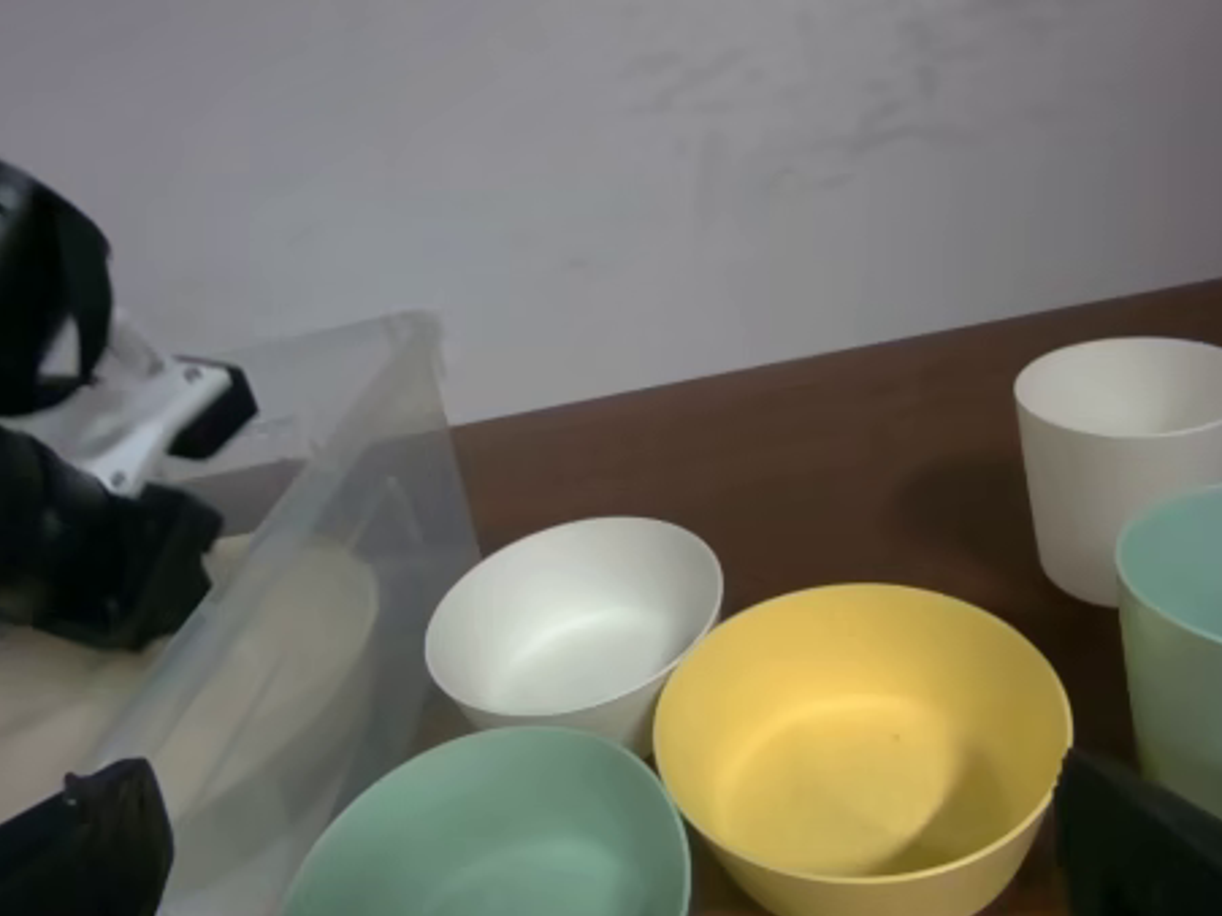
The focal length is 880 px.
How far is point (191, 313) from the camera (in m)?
0.632
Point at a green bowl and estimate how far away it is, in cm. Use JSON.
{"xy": [497, 868], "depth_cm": 29.6}
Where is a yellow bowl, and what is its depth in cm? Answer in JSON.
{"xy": [862, 716], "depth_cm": 31.6}
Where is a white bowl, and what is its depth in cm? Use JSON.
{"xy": [570, 624], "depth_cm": 40.2}
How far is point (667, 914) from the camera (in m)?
0.246
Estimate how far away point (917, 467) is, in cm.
45.8
